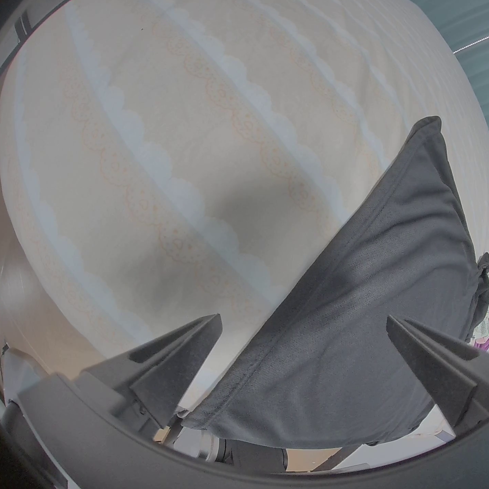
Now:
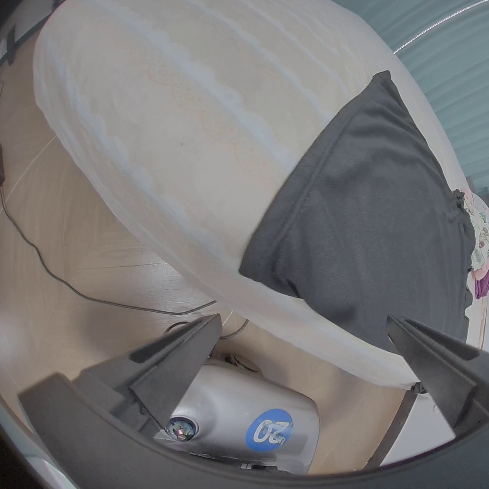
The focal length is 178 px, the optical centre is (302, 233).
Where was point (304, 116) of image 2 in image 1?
[241, 316]
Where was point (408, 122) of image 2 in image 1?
[445, 201]
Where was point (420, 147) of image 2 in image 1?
[451, 236]
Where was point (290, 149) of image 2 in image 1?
[218, 366]
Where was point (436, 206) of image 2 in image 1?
[438, 314]
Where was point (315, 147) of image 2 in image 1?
[248, 358]
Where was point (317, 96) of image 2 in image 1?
[274, 261]
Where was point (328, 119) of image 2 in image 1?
[283, 299]
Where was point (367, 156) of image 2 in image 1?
[331, 334]
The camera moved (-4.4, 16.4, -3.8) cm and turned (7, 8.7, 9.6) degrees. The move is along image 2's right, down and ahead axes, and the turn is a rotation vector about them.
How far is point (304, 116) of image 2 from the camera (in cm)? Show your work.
In image 1: (241, 316)
Lens distortion: too large to triangulate
Estimated depth ≈ 12.6 cm
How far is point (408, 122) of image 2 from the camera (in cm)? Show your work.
In image 1: (445, 201)
Lens distortion: too large to triangulate
Estimated depth ≈ 26.5 cm
